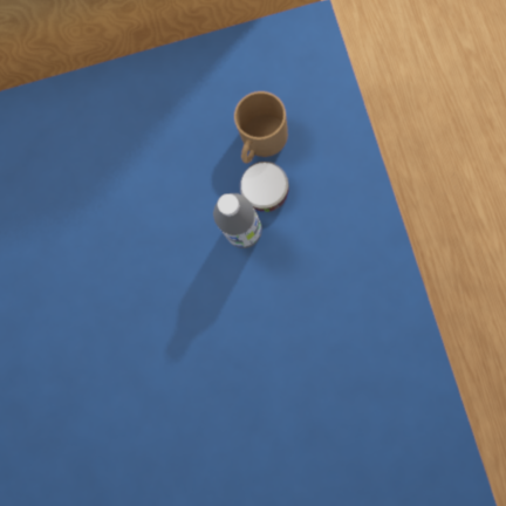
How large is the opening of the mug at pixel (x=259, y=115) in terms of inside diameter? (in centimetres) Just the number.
8.1
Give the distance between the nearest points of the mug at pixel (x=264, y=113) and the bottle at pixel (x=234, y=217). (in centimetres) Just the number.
8.0
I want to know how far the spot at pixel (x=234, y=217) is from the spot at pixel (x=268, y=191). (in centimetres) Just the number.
14.1
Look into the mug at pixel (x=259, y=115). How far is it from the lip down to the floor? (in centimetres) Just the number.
8.4
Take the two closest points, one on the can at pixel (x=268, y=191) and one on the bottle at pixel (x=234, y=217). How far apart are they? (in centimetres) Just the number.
0.9
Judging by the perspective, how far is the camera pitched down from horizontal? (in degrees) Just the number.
77
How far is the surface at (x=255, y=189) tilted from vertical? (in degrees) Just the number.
90
